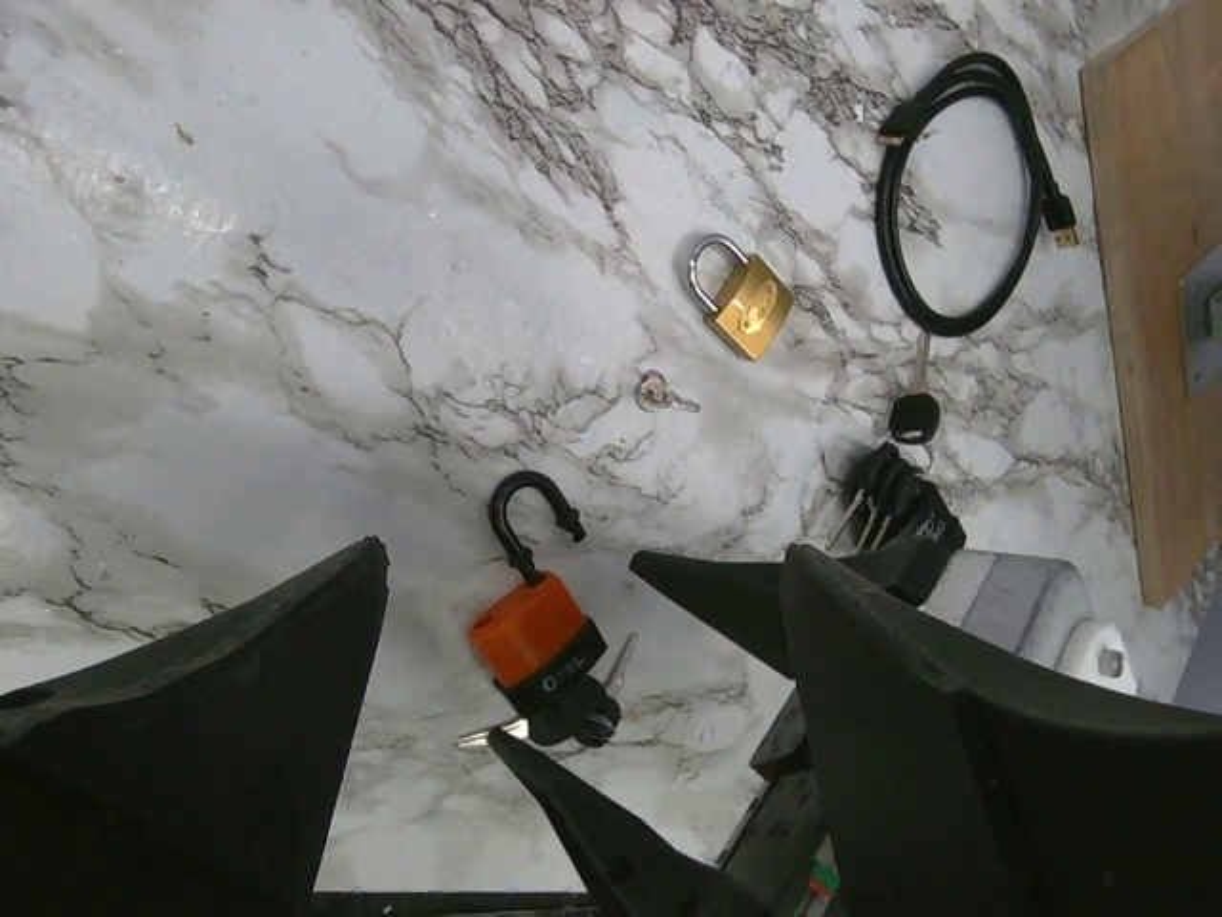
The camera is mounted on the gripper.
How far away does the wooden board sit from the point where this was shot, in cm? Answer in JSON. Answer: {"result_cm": 46.3}
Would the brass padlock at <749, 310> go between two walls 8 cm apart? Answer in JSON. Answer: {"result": true}
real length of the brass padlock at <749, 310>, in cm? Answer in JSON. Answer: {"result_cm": 5.4}
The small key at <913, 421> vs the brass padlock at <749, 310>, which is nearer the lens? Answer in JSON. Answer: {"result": "brass padlock"}
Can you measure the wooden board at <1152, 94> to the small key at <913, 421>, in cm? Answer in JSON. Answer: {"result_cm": 28.1}
